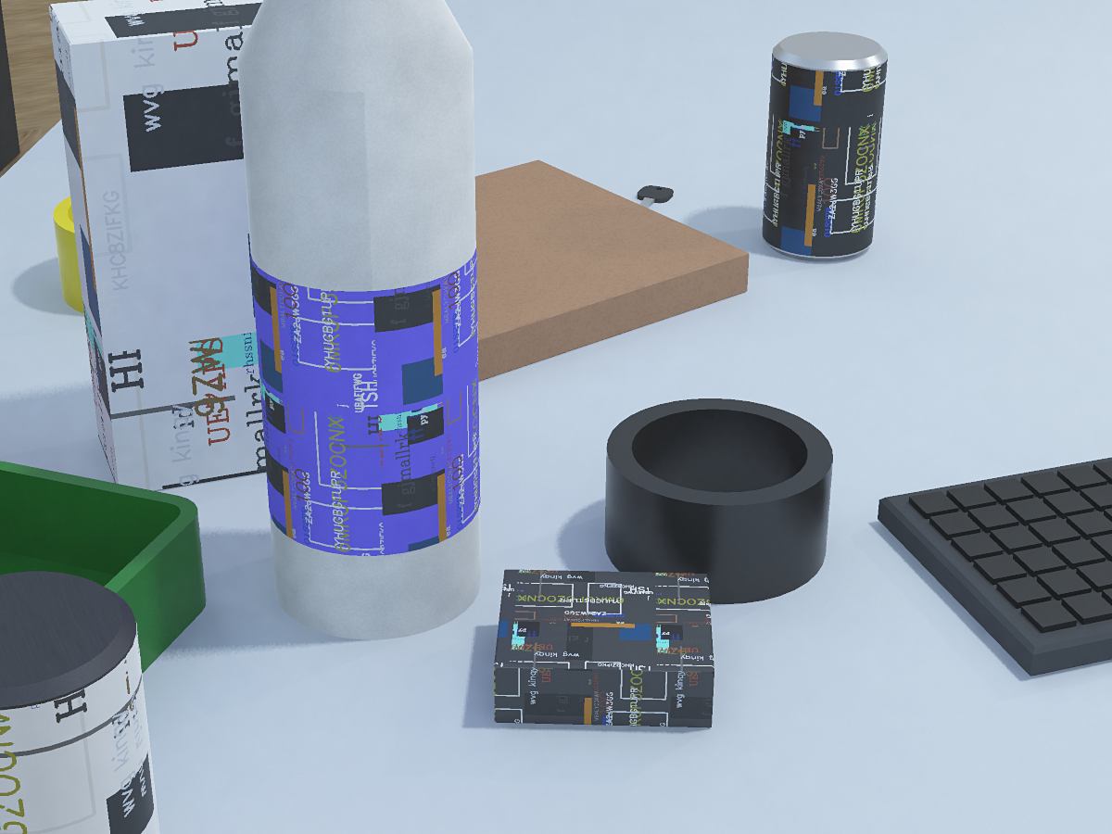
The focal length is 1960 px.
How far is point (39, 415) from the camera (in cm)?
97.7
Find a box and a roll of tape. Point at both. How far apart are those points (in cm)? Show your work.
Box: at (604, 649), depth: about 74.8 cm
Roll of tape: at (719, 526), depth: about 80.9 cm
Difference in the image plane: about 6.5 cm
Depth difference = 80.9 - 74.8 = 6.1 cm
Straight-line distance = sqrt(difference in the image plane^2 + depth difference^2) = sqrt(6.5^2 + 6.1^2) = 8.9 cm
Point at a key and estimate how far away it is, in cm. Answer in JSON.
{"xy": [654, 195], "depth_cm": 124.5}
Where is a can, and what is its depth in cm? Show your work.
Pixel: (823, 145)
Edges: (816, 260), (831, 32)
Apparent span = sqrt((831 - 816)^2 + (260 - 32)^2) = 228 px
Real span: about 13.2 cm
Distance from the camera = focal length * real span / apparent span = 1960 * 13.2 / 228 = 113.5 cm
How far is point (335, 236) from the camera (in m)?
0.721
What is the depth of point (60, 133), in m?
1.354
